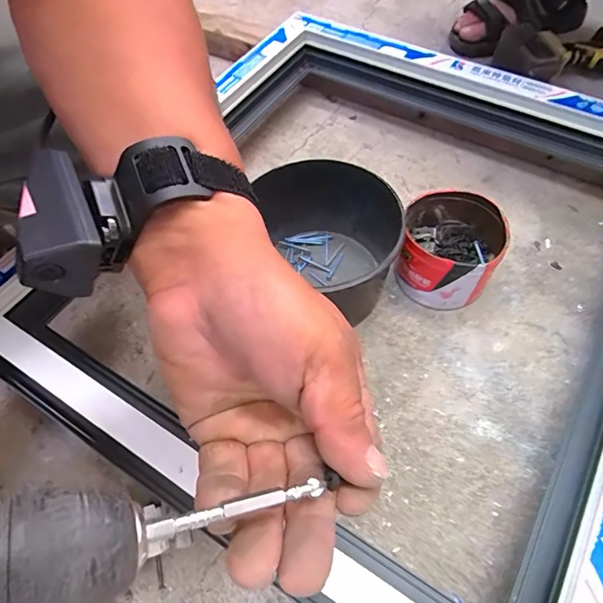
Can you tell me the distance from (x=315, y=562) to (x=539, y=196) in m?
0.592

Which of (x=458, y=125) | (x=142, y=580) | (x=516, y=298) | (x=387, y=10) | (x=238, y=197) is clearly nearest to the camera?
(x=238, y=197)

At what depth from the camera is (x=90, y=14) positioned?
0.720 feet

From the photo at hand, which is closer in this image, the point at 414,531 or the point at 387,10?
the point at 414,531

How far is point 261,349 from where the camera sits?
0.558 feet

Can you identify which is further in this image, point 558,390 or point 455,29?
point 455,29

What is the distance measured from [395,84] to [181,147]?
1.873 ft

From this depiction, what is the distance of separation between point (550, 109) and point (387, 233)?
0.880ft

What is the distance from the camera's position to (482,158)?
2.118ft

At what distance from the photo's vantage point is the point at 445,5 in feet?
2.939

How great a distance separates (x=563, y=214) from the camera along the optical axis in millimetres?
573

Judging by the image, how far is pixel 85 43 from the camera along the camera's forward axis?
0.725 ft

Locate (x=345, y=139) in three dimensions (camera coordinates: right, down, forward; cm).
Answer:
(6.8, -25.2, 68.8)

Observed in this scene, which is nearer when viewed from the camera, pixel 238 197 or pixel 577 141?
pixel 238 197

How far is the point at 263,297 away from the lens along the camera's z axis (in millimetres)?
172

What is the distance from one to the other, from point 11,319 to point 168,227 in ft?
1.073

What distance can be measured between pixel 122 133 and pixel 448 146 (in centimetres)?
57.5

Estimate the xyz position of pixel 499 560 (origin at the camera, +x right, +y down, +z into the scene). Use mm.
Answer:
(175, 230, 383)

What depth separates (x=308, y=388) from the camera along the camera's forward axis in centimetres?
17.2

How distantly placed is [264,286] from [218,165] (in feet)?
0.235

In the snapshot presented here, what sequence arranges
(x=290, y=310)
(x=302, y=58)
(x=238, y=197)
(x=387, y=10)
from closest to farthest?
(x=290, y=310) → (x=238, y=197) → (x=302, y=58) → (x=387, y=10)

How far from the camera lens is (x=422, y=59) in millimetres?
629

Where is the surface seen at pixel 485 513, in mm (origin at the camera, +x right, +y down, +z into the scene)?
(170, 197, 402)
